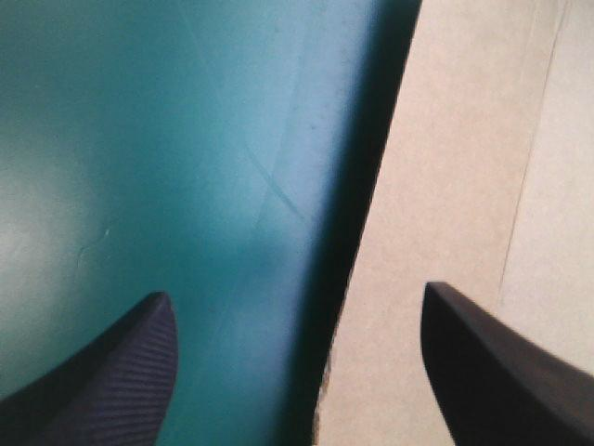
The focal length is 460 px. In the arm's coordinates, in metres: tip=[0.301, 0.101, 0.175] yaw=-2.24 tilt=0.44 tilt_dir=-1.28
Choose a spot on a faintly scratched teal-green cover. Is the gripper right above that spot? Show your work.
Faintly scratched teal-green cover: pixel (192, 143)
Where the gripper would land: (242, 267)
Offset right in the image ≈ -0.021 m
Offset up in the image ≈ 0.059 m
Image right, in the arm's axes = (cos(yaw), sin(yaw)) = (cos(-2.24), sin(-2.24)) = (-0.620, -0.784)
Image up, in the arm's axes = (-sin(yaw), cos(yaw)) = (0.784, -0.620)
Move = offset right × image right + offset up × image up = -0.021 × (-0.620, -0.784) + 0.059 × (0.784, -0.620) = (0.059, -0.020) m
New position = tip + move = (0.301, 0.101) + (0.059, -0.020) = (0.360, 0.081) m
Length of the move = √(0.059² + (-0.020)²) = 0.062 m
Lined up (within 0.02 m)? 0.062 ≥ 0.02, so no
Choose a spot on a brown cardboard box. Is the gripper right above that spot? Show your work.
Brown cardboard box: pixel (484, 203)
Where the gripper would land: (242, 267)
Offset right in the image ≈ 0.128 m
Offset up in the image ≈ 0.026 m
Image right, in the arm's axes = (cos(yaw), sin(yaw)) = (cos(-2.24), sin(-2.24)) = (-0.620, -0.784)
Image up, in the arm's axes = (-sin(yaw), cos(yaw)) = (0.784, -0.620)
Move = offset right × image right + offset up × image up = 0.128 × (-0.620, -0.784) + 0.026 × (0.784, -0.620) = (-0.059, -0.116) m
New position = tip + move = (0.301, 0.101) + (-0.059, -0.116) = (0.242, -0.015) m
Length of the move = √((-0.059)² + (-0.116)²) = 0.130 m
Lined up (within 0.02 m)? 0.130 ≥ 0.02, so no
